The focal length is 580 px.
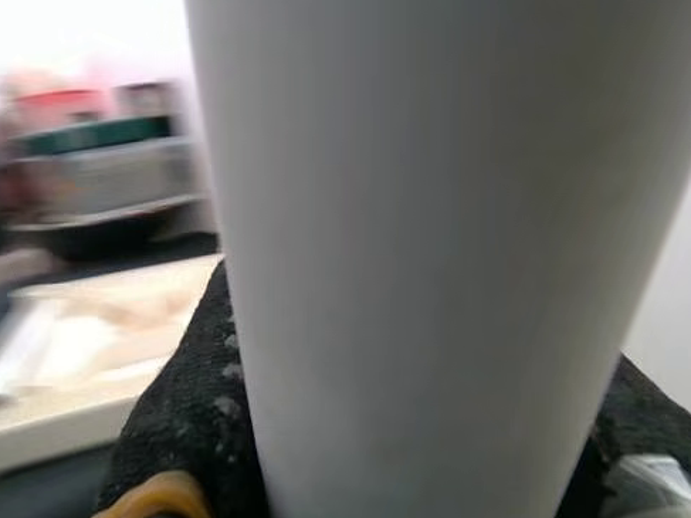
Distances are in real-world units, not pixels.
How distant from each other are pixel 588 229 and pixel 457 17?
0.021 m

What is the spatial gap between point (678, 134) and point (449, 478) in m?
0.041

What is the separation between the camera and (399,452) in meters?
0.062

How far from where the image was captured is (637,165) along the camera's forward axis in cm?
4.7

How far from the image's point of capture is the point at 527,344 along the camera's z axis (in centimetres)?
5.5

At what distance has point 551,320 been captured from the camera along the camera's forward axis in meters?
0.054

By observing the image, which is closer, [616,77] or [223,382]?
[616,77]

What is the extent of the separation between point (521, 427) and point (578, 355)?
10mm

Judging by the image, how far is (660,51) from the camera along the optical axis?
0.042 meters

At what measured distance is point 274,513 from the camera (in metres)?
0.064

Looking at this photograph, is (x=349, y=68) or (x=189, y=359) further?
(x=189, y=359)

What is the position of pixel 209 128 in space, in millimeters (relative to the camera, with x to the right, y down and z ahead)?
(-13, -13, 55)

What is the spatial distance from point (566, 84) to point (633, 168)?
1.0 centimetres

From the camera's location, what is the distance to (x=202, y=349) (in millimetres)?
68

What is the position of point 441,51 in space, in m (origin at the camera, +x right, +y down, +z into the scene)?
(0.007, -0.015, 0.041)

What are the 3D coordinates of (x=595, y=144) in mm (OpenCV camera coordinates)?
(19, -9, 45)

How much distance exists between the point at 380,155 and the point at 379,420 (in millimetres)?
29

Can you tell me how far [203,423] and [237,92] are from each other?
0.113 ft

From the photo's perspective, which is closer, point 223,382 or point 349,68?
point 349,68

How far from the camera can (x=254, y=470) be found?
0.062 meters

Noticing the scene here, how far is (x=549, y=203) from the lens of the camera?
0.154ft
